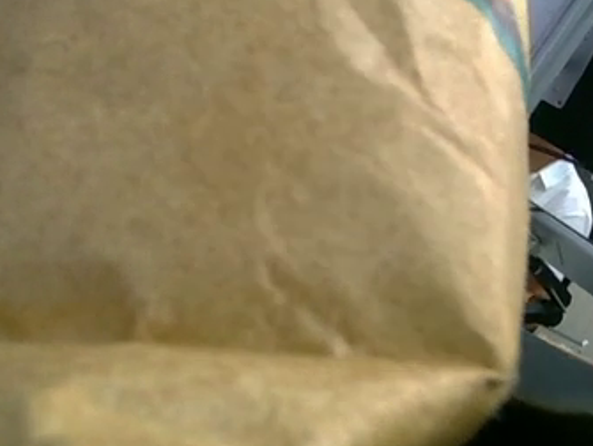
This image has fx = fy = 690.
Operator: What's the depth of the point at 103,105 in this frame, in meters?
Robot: Around 0.07 m.
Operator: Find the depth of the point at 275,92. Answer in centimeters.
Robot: Around 7 cm.
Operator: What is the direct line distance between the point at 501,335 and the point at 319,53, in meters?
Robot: Best guess: 0.04 m.
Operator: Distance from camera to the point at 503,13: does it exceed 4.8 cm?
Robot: Yes
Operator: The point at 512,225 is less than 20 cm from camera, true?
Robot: Yes
